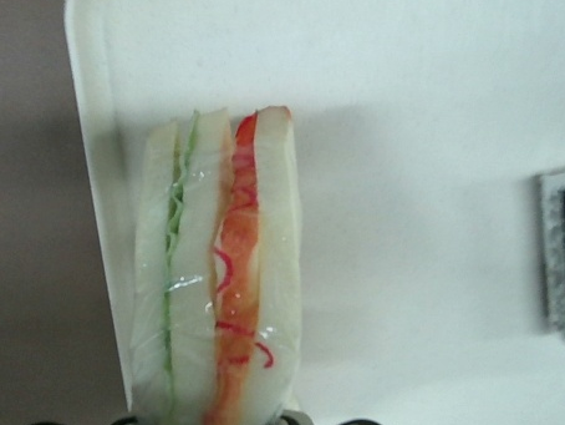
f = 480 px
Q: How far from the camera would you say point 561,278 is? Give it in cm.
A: 20.4 centimeters
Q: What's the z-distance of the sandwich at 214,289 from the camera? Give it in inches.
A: 4.7 inches
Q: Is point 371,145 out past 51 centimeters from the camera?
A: no
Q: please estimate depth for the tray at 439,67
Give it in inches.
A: 7.8 inches
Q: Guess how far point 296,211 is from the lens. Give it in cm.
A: 13.2 centimeters
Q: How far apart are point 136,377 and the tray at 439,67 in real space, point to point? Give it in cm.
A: 16.4 centimeters
